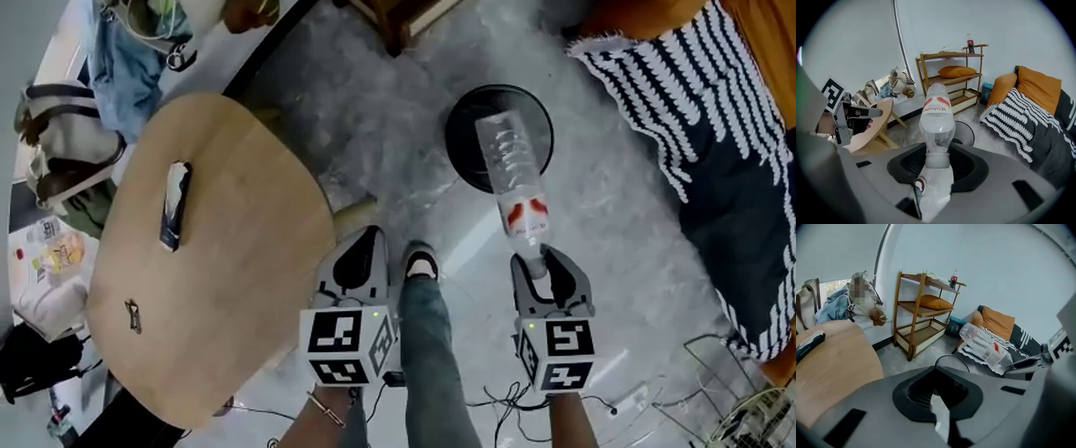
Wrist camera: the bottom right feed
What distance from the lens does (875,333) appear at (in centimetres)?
52.2

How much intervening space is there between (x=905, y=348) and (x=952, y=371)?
66.4cm

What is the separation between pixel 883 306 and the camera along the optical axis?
46.4 cm

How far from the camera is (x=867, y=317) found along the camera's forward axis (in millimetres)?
379

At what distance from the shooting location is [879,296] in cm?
47.4

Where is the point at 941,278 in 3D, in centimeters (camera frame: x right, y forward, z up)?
(4.3, 44.1, 40.9)

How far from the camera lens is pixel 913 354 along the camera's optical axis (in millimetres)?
634

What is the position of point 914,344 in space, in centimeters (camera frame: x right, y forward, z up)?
(-17.6, 58.5, -7.1)

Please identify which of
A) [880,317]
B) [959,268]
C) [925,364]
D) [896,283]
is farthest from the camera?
[959,268]

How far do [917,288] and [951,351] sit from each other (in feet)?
2.745

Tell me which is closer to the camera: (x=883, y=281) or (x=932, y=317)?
(x=883, y=281)

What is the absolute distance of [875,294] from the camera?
321 mm

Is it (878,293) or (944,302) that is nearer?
(878,293)

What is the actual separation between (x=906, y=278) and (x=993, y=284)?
1.209m

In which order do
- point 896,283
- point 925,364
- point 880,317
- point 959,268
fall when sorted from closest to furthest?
point 880,317 < point 896,283 < point 925,364 < point 959,268

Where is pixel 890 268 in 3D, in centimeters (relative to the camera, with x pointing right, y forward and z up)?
(-29.5, 32.5, 43.7)

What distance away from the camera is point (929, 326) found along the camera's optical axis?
120.1 cm

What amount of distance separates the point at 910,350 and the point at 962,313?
39.75 inches

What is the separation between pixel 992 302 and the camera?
936mm

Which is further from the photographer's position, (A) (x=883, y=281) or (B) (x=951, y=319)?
(B) (x=951, y=319)

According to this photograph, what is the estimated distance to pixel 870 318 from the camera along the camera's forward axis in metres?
0.331

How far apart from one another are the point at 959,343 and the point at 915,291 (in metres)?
0.688

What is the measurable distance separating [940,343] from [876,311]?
0.820m
